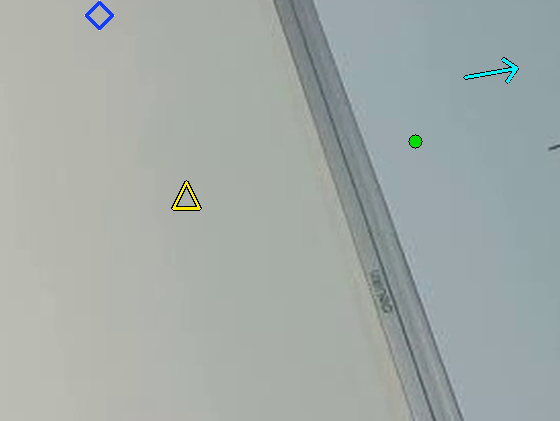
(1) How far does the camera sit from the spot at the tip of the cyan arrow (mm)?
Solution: 584
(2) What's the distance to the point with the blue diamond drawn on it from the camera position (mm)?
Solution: 638
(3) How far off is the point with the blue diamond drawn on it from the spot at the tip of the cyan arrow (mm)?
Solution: 209
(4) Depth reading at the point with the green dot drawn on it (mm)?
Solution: 560
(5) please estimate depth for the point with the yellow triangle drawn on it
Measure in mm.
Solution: 557
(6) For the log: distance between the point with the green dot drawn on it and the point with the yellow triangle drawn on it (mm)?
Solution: 105
